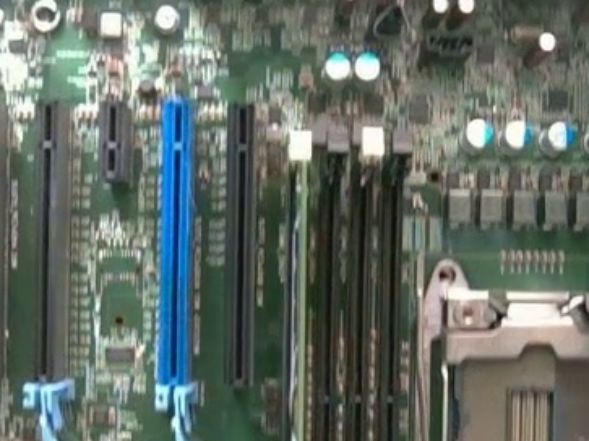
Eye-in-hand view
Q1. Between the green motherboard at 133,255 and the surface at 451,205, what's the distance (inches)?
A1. 4.1

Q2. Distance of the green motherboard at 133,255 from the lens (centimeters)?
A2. 20.8

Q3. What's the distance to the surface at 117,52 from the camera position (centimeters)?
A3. 21.5

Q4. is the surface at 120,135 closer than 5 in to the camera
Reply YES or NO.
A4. NO.

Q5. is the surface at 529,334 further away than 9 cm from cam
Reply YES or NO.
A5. YES.

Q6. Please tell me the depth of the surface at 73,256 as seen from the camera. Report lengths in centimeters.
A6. 20.7

